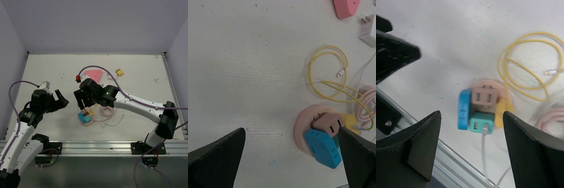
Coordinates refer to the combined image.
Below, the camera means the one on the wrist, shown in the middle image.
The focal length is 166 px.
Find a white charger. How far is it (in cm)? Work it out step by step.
Pixel: (375, 29)
Endpoints: (372, 46), (375, 15)
Apparent size = sqrt((375 - 372)^2 + (46 - 15)^2) = 31 px
Real size ≈ 6.8 cm
Depth = focal length * real size / apparent size = 166 * 6.8 / 31 = 36.4 cm
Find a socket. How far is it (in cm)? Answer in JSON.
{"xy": [304, 125], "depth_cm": 29.3}
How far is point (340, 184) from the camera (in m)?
0.388
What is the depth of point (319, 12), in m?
0.327
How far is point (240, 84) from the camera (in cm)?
26.1
